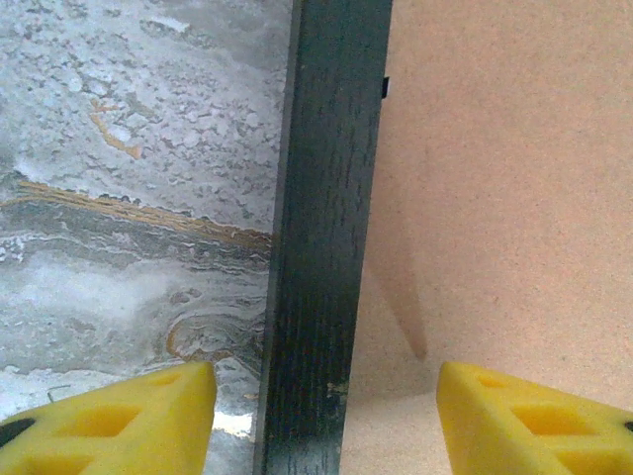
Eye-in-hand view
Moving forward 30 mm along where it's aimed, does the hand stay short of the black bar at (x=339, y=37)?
No.
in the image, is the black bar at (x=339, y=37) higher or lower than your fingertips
Higher.
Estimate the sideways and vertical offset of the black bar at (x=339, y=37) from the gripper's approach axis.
Right 2 mm, up 75 mm.
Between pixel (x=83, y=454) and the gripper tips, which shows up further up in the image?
The gripper tips.
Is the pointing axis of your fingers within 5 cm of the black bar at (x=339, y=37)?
No.
